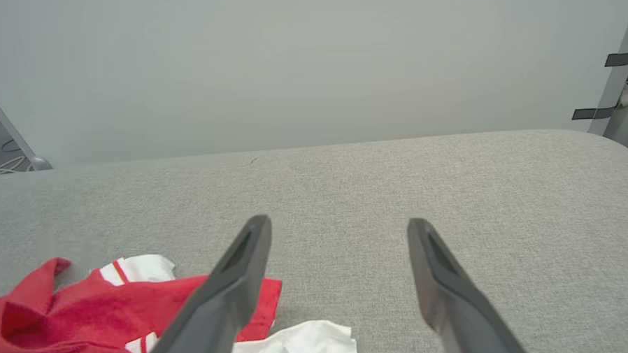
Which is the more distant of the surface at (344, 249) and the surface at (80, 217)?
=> the surface at (80, 217)
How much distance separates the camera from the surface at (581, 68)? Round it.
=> 53 centimeters
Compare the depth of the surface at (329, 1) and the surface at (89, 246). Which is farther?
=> the surface at (329, 1)
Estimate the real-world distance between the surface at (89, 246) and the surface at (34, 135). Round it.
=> 62 centimeters
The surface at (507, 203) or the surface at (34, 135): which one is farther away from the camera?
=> the surface at (34, 135)
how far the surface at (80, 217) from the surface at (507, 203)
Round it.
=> 44 centimeters
